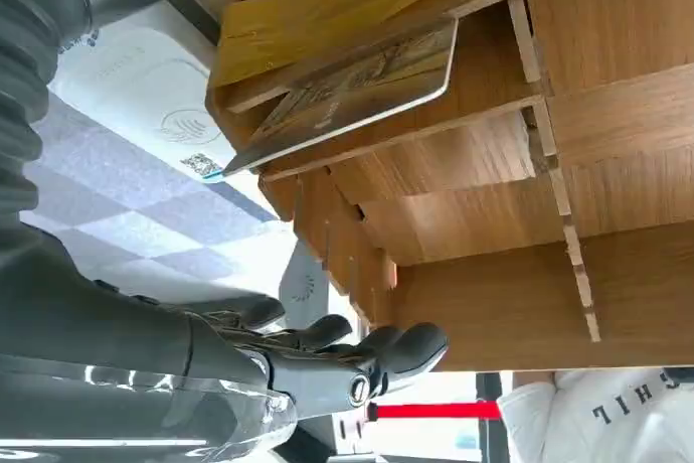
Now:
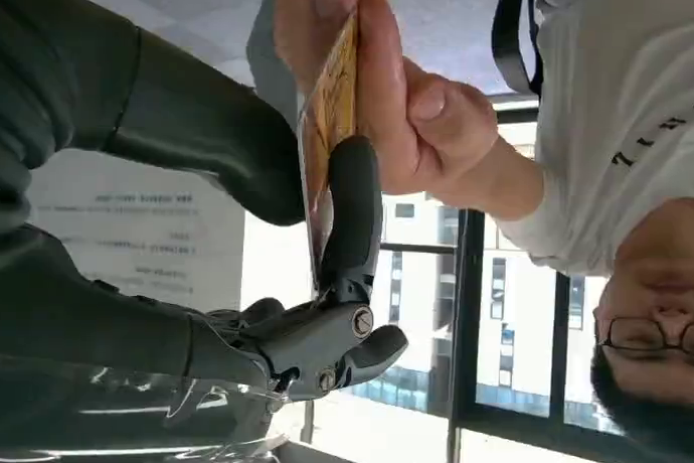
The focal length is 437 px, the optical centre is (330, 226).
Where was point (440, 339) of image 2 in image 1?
out of view
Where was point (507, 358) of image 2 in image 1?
out of view
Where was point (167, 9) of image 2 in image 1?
[198, 235]
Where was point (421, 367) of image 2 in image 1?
out of view
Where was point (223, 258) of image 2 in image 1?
out of view
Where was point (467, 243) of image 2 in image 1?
[490, 459]
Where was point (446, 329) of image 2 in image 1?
out of view
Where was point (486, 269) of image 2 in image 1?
out of view
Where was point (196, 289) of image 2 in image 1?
out of view
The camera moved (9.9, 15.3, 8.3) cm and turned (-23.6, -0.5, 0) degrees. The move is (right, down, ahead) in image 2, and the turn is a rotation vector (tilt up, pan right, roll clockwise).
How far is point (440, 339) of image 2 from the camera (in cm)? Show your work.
Same point in image 1: out of view, so can't triangulate
Depth ~ 330.9 cm
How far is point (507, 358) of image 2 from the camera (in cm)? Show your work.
Same point in image 1: out of view, so can't triangulate
Depth ~ 302.7 cm
